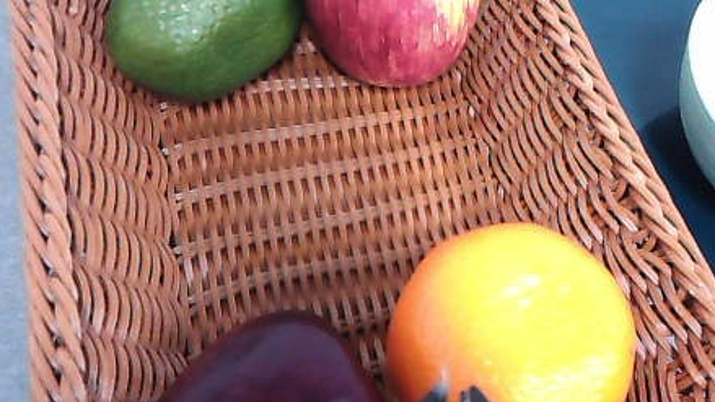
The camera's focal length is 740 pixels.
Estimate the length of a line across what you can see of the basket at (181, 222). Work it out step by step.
True size ≈ 20.0 cm
Opposite edges: (26, 249), (659, 179)
Apparent size = √((659 - 26)² + (249 - 179)²) = 637 px
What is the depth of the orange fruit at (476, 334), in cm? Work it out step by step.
True size ≈ 7.3 cm
Opposite edges: (392, 319), (632, 362)
Apparent size = √((632 - 392)² + (362 - 319)²) = 244 px
Distance from the camera = focal length · true size / apparent size = 740 · 7.3 / 244 = 22.1 cm
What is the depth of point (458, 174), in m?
0.309
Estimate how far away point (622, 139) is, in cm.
26.6
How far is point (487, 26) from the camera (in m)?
0.323
